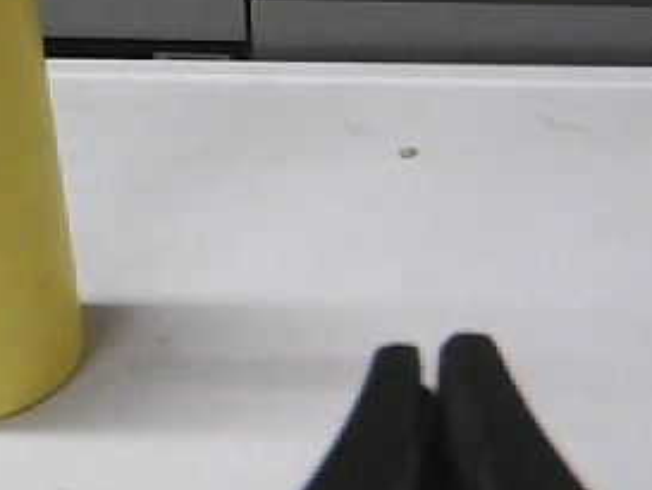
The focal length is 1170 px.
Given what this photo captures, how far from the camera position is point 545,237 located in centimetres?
45.4

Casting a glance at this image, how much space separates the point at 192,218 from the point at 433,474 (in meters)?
0.389

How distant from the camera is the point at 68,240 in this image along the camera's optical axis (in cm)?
38.0

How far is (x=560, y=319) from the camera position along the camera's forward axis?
1.350 ft

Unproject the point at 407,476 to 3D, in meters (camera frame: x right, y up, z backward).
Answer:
(0.006, -0.017, -0.089)

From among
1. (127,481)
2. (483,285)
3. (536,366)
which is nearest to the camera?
(127,481)

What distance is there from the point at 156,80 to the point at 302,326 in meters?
0.210

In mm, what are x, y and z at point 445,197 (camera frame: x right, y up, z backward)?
(49, 19, -481)

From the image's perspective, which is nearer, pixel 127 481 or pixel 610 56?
pixel 127 481

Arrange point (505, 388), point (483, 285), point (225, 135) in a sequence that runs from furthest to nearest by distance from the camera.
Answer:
point (225, 135), point (483, 285), point (505, 388)

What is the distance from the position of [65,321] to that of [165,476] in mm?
63

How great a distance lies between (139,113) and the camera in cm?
55.1

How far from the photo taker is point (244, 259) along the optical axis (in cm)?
45.0

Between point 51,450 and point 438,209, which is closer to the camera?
point 51,450

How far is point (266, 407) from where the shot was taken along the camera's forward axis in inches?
15.00

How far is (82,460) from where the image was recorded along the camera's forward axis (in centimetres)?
36.6

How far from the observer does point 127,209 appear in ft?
1.585

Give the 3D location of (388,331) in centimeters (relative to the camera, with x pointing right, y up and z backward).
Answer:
(2.2, -2.9, -41.1)

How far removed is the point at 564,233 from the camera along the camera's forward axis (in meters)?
0.457

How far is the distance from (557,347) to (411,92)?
0.199 metres

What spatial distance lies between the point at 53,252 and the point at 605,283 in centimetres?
19.4

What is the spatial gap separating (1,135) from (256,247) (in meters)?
0.143

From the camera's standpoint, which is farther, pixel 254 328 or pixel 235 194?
pixel 235 194
